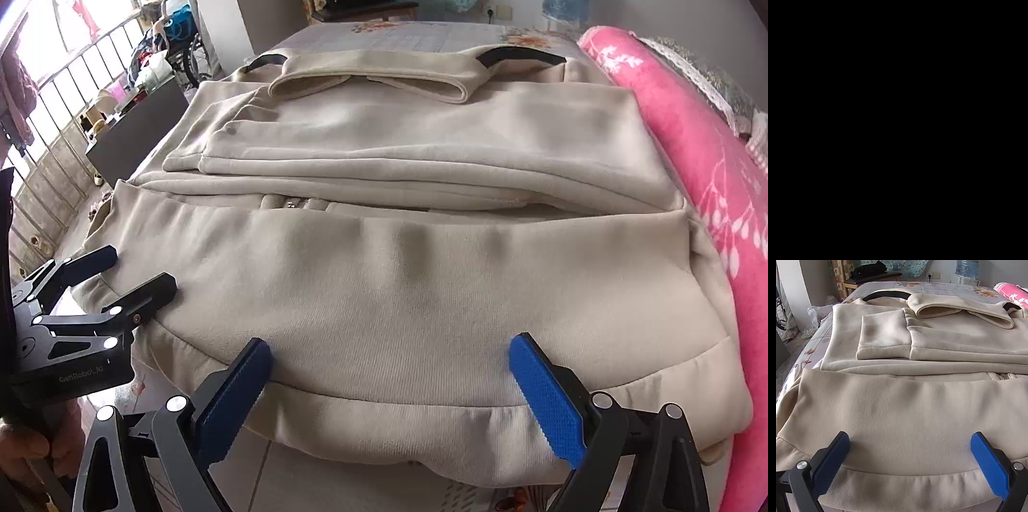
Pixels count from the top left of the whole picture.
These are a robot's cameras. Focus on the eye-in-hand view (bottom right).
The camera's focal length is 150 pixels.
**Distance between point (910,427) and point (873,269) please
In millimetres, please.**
1268 millimetres

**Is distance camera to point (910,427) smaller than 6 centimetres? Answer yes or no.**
no

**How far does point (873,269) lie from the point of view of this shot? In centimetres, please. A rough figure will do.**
91 centimetres

